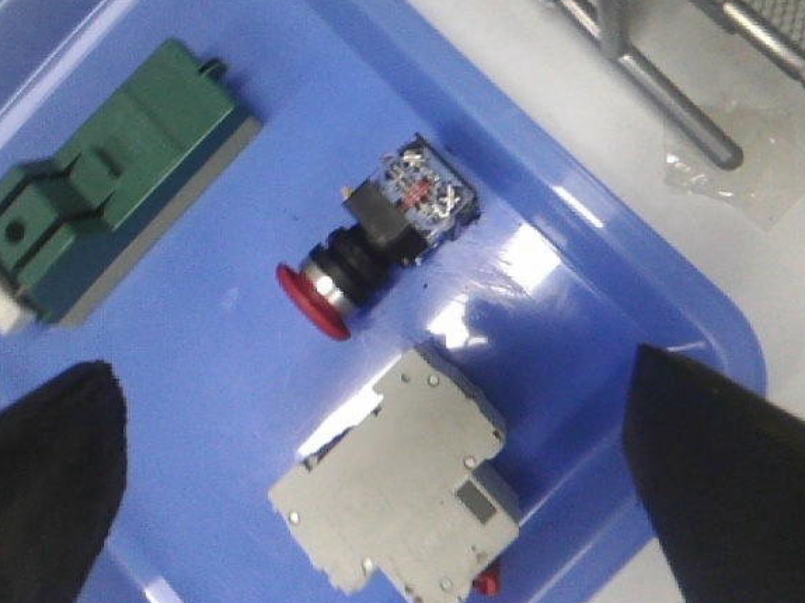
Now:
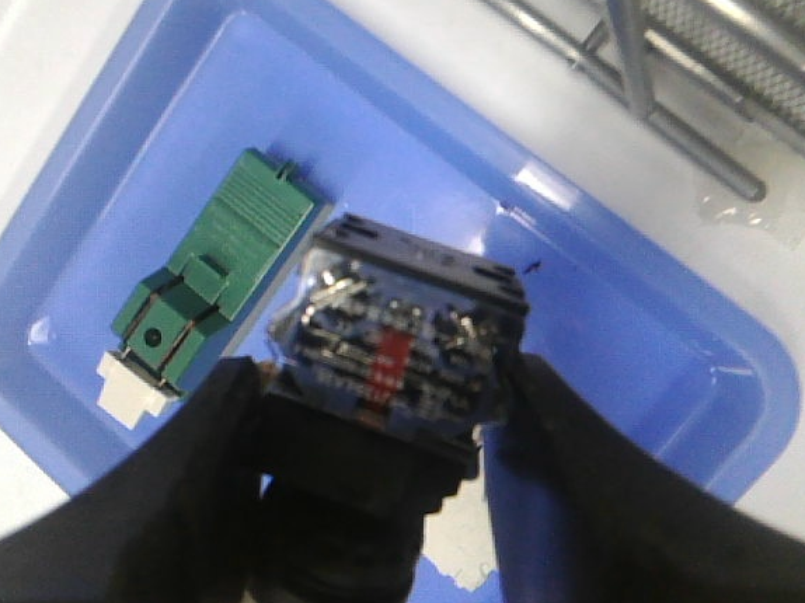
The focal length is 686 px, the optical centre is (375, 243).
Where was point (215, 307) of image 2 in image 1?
[98, 212]
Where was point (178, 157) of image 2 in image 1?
[99, 55]
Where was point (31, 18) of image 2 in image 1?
out of view
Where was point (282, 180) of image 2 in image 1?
[204, 75]
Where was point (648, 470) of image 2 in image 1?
on the gripper
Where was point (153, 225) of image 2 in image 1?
[56, 125]
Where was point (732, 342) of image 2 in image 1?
[689, 314]
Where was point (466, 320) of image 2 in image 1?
moved
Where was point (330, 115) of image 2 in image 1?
[274, 28]
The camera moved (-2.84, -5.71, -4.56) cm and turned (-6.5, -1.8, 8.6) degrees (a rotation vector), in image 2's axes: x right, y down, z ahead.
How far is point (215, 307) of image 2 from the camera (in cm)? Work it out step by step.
In image 1: (98, 212)
Lens distortion: small
Corrected for the turn = (98, 212) rotated by (6.5, 1.8, -8.6) degrees = (113, 175)
Parallax in y = 175 - 307 = -132 px
Pixels from centre = 175 - 243 = -68 px
Depth = (focal length × move down - pixels from centre × move ahead) / parallax = (686 × (-5.71) - (-68) × (-4.56)) / (-132) = (-3917.06 - 310.08) / (-132) = -4227.14 / (-132) = 32.0 cm
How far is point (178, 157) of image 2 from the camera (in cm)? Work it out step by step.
In image 1: (99, 55)
Lens distortion: small
Corrected for the turn = (99, 55) rotated by (6.5, 1.8, -8.6) degrees = (83, 15)
Parallax in y = 15 - 157 = -142 px
Pixels from centre = 15 - 243 = -228 px
Depth = (focal length × move down - pixels from centre × move ahead) / parallax = (686 × (-5.71) - (-228) × (-4.56)) / (-142) = (-3917.06 - 1039.68) / (-142) = -4956.74 / (-142) = 34.9 cm
